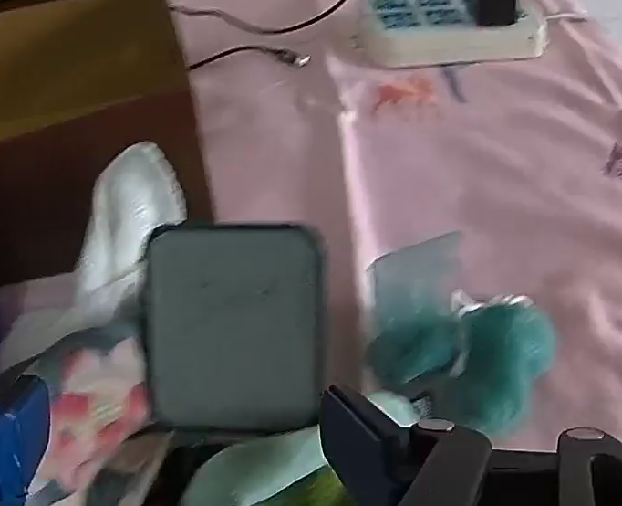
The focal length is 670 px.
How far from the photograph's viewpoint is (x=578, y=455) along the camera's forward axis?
0.085 meters

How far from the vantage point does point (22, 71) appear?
43.6 centimetres

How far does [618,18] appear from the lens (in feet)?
2.319

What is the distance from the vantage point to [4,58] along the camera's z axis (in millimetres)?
427

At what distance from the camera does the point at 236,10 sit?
622mm

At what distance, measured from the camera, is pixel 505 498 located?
0.088 m

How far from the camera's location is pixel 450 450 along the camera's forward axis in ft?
0.292
